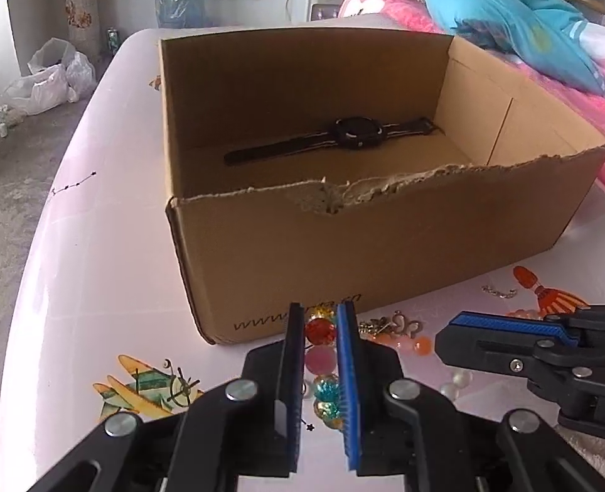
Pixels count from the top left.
Need to know the nearer one: the pink desk near x=64, y=241 or the cardboard box near x=378, y=241. the cardboard box
The black watch near x=359, y=131 — depth? (Unit: centimetres) approximately 36.4 cm
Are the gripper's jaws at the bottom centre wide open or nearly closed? The jaws are nearly closed, with a narrow gap between them.
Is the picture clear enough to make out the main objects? Yes, fairly clear and evenly lit
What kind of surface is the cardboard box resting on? A glossy, pale pink-white tabletop with printed pictures
From the camera's point of view, is the point at x=251, y=445 more than 10 cm away? no
what depth is the point at x=546, y=268 at
(Unit: centimetres) approximately 27.4 cm
